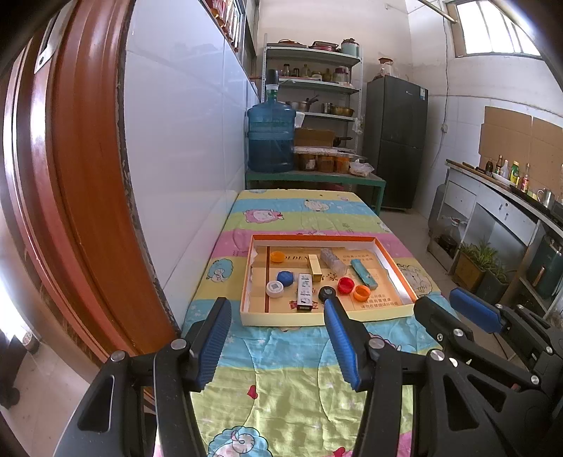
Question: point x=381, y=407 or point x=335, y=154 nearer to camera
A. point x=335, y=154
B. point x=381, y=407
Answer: B.

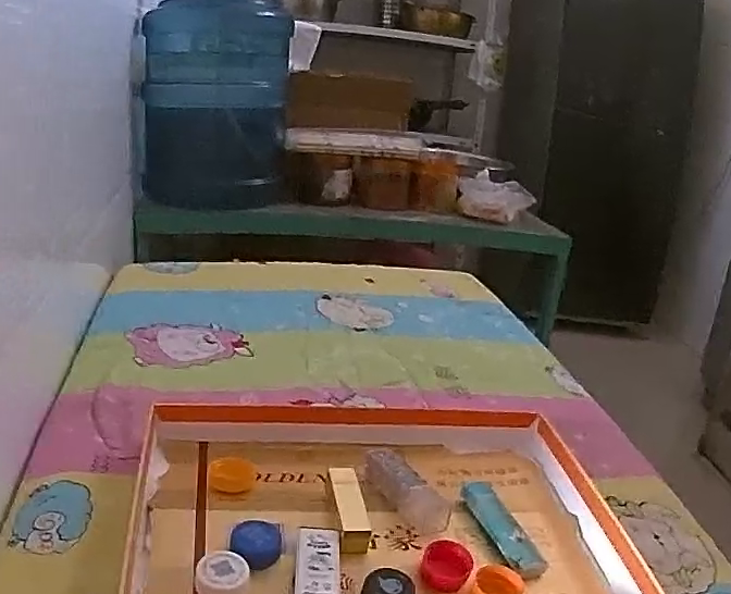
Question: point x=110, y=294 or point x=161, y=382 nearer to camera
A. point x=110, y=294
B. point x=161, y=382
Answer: B.

